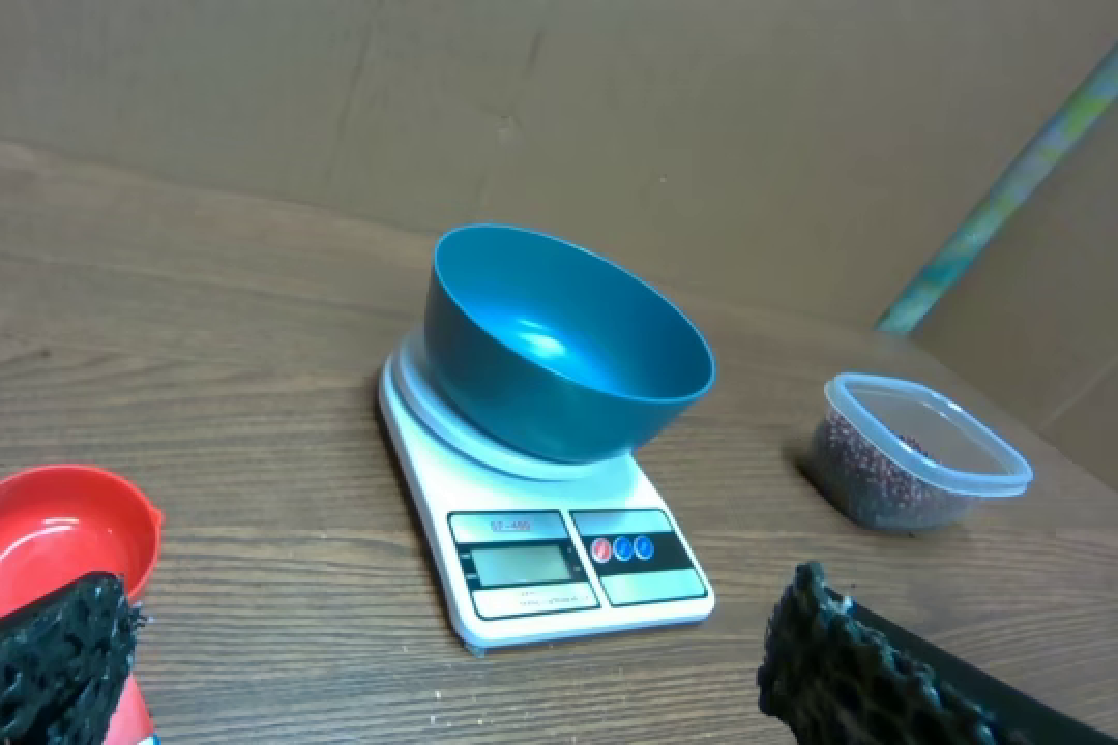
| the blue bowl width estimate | 136 mm |
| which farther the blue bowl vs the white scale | the blue bowl |
